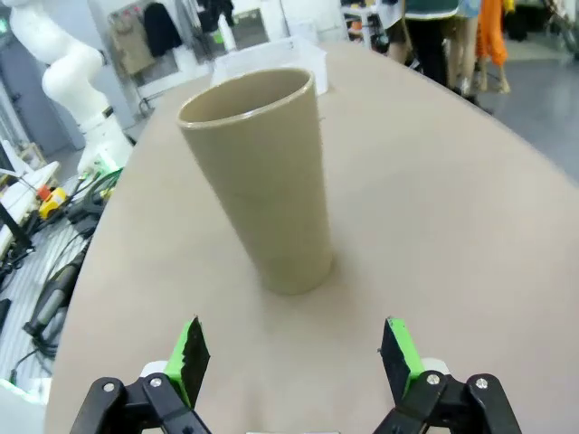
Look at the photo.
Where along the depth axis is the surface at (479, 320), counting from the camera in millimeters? 209 mm
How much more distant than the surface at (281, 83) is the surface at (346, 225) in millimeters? 96 mm
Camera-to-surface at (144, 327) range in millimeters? 271 mm
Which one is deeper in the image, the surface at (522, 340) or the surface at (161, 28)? the surface at (161, 28)
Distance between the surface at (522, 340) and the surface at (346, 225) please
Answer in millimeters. 189 mm
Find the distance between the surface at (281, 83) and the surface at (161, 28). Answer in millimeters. 3805 mm
